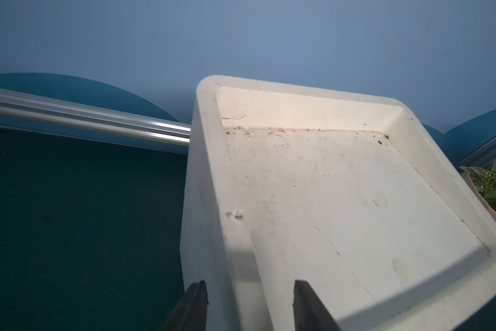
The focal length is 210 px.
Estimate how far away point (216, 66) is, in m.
0.36
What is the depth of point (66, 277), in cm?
27.8
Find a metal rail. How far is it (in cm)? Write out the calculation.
Location: (114, 122)
Edges: (72, 126), (76, 103)
Span in pixels = √((76 - 72)² + (126 - 103)²) = 23 px
Real span ≈ 3.7 cm
Depth = focal length · real span / span in pixels = 210 · 3.7 / 23 = 33.8 cm
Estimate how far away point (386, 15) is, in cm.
31.7
